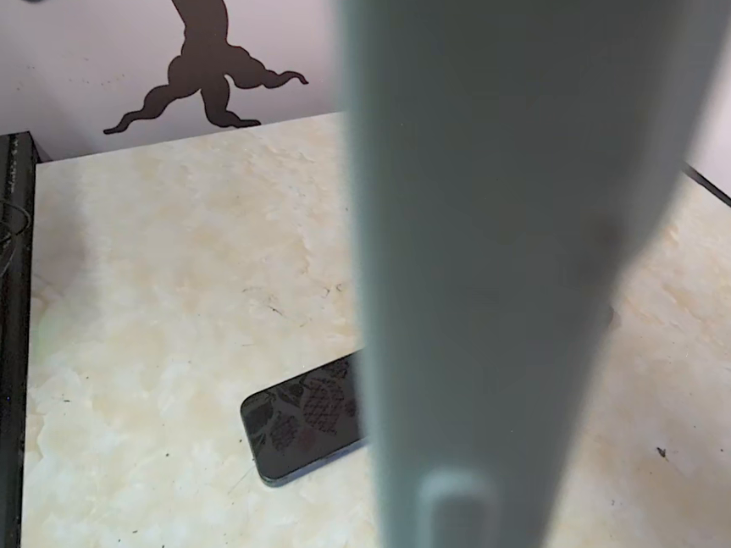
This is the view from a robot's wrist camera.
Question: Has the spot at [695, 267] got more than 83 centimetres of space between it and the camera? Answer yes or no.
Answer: no

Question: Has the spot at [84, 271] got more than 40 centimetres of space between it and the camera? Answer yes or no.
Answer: yes

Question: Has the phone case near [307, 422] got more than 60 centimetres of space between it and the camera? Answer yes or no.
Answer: no

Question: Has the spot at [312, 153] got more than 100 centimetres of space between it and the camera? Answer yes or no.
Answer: no

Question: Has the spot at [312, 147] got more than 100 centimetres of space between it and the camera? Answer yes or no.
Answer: no

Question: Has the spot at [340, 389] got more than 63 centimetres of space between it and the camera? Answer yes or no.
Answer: no

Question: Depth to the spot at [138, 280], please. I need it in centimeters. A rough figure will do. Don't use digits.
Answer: fifty-four centimetres

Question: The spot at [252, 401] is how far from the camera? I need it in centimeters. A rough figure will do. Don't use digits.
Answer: forty-five centimetres

